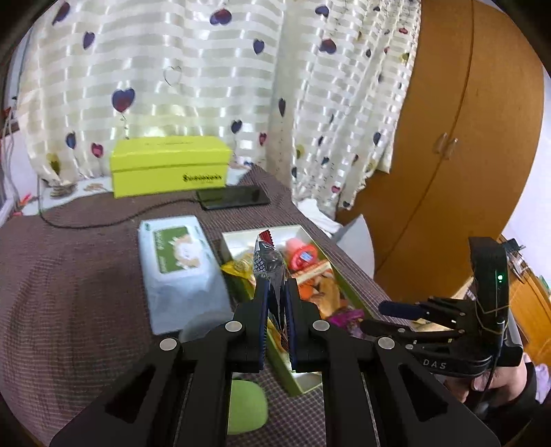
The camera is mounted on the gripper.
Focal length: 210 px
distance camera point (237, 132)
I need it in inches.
Measured from the camera, point (237, 132) is 23.7 inches away.
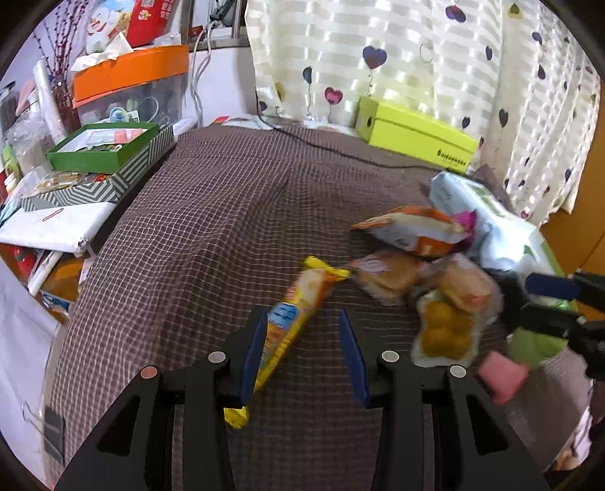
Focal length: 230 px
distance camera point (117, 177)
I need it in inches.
Measured from the camera, point (117, 177) is 8.9 inches away.
